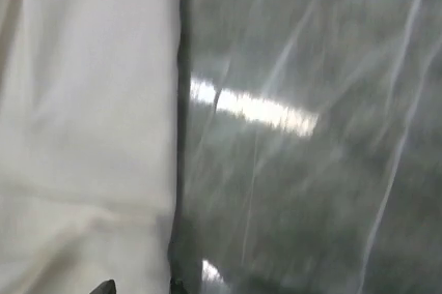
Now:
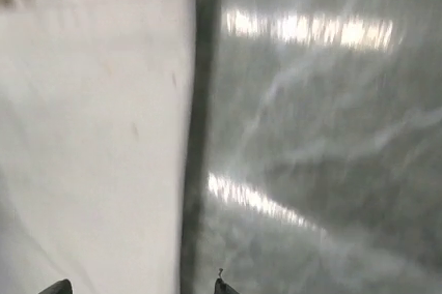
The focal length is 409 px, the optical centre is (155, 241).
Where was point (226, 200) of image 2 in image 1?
out of view
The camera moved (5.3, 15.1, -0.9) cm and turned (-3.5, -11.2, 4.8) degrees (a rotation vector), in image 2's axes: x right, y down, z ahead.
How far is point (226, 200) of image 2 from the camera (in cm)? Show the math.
In image 1: out of view, so can't triangulate
Depth by eye ~ 20.6 cm
